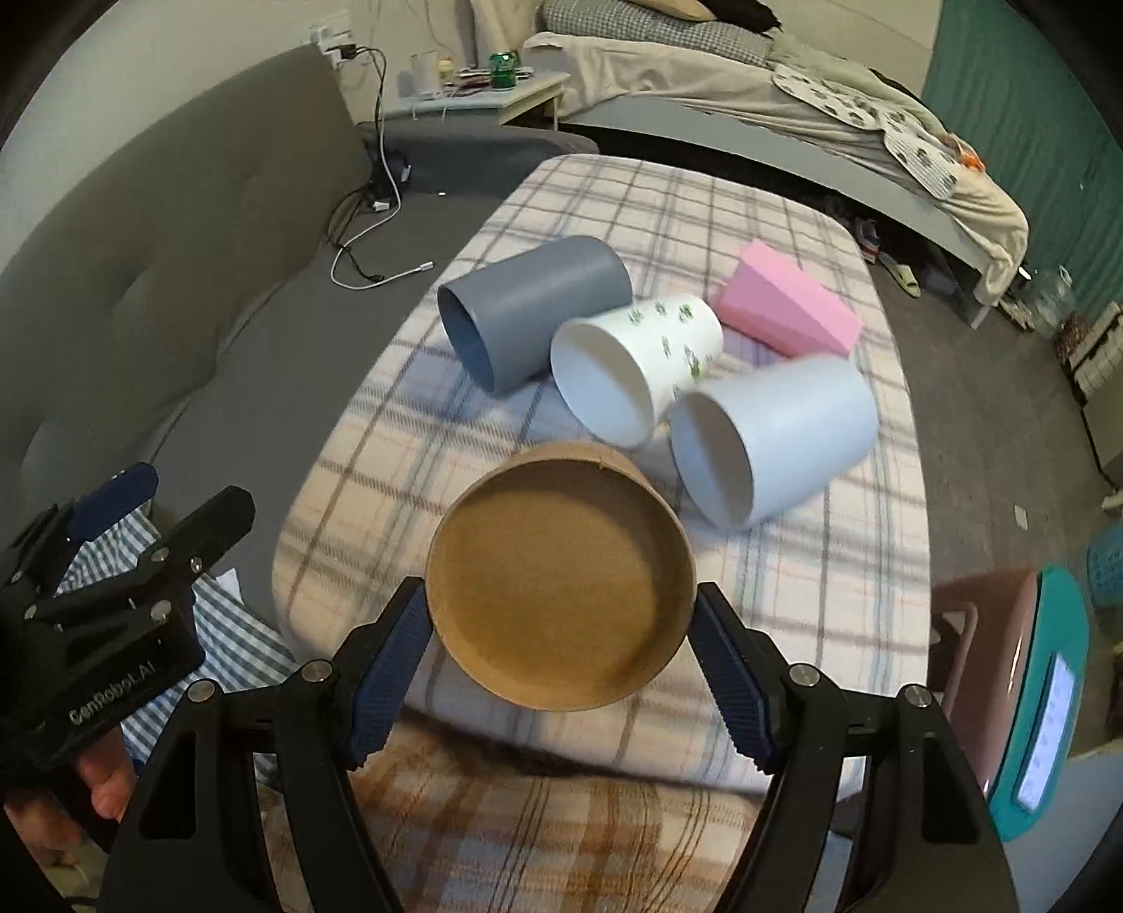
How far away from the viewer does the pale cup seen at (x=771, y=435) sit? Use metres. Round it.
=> Approx. 0.17 metres.
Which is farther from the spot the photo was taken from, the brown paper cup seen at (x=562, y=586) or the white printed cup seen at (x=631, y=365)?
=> The white printed cup.
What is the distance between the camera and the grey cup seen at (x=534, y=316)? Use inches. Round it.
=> Approx. 9 inches.
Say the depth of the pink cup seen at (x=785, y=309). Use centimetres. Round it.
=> Approx. 24 centimetres.
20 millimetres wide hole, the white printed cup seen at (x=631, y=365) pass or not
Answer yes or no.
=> No.
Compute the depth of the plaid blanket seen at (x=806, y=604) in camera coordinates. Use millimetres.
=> Approx. 195 millimetres.
